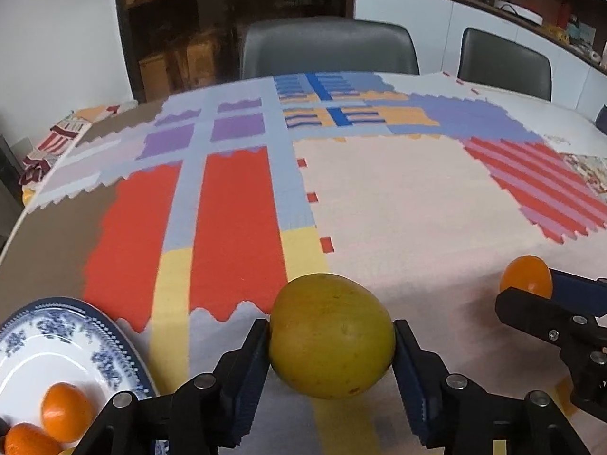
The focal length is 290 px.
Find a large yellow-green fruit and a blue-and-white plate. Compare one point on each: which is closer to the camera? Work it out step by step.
Large yellow-green fruit: pixel (332, 333), depth: about 8.4 cm
Blue-and-white plate: pixel (105, 369), depth: about 11.2 cm
Comparison: 8.4 < 11.2
Closer to the camera: large yellow-green fruit
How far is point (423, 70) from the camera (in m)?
0.932
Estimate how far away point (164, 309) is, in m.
0.150
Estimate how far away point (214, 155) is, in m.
0.258
